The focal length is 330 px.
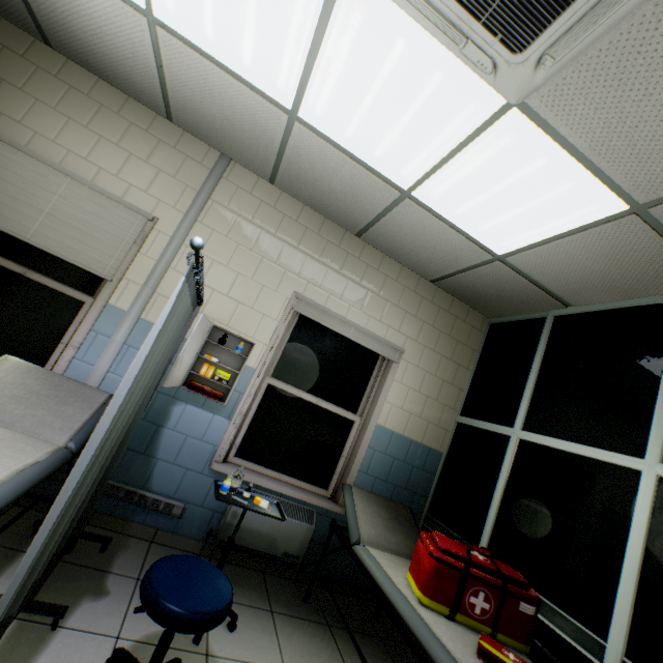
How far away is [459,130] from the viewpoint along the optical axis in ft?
6.30

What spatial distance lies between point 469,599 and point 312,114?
3.19 m

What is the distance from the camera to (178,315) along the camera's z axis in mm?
1763

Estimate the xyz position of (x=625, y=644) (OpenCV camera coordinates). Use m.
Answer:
(1.64, 1.75, 1.85)

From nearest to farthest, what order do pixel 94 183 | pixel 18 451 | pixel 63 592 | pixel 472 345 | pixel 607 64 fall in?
pixel 607 64, pixel 18 451, pixel 63 592, pixel 94 183, pixel 472 345

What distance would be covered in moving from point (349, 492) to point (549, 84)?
308 centimetres

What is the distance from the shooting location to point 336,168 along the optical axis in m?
2.66

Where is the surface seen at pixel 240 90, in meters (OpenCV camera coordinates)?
(-0.63, -1.68, 2.32)

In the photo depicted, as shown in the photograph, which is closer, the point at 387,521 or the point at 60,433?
the point at 60,433

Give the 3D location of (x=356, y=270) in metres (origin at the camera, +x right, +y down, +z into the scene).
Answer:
(0.27, -0.64, 3.52)

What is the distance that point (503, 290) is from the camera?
3311 millimetres

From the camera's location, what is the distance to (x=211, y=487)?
290 cm

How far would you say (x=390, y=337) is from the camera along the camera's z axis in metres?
3.59

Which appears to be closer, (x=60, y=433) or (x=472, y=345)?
(x=60, y=433)

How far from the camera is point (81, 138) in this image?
2770 millimetres

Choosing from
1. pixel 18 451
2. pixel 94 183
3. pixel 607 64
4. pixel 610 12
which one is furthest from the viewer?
pixel 94 183

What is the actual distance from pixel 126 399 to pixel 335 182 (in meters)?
2.30

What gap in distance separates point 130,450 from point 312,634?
6.54 feet

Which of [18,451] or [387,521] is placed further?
[387,521]

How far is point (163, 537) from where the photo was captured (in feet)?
8.97

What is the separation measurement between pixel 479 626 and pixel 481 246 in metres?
2.63

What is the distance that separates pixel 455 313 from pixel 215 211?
2.81m

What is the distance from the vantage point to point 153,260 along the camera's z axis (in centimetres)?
288
